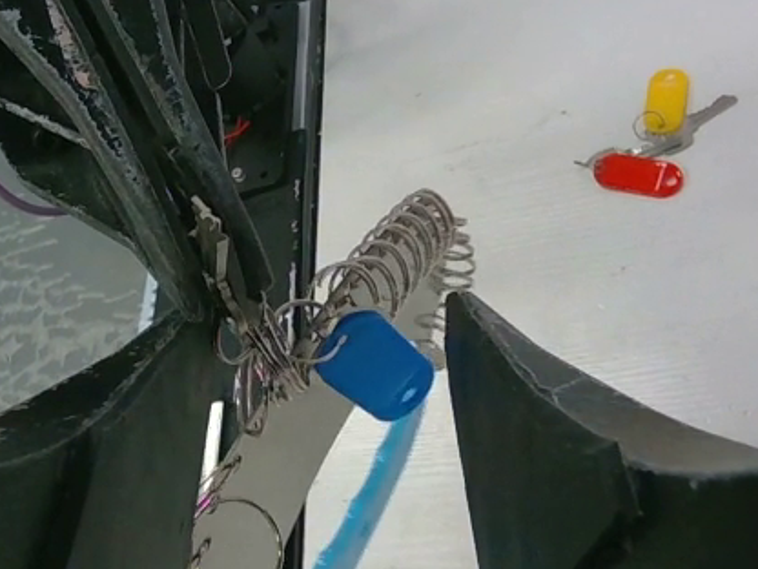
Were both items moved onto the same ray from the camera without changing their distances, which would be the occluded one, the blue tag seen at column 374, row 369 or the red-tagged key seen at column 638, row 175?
the red-tagged key

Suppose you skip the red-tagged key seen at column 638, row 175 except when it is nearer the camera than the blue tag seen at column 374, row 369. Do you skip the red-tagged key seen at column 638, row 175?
yes

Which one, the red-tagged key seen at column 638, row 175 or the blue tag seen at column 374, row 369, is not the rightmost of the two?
the blue tag

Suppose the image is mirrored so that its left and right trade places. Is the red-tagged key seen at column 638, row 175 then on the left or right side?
left

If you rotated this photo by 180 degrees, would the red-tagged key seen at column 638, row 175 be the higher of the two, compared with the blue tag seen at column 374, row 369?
no

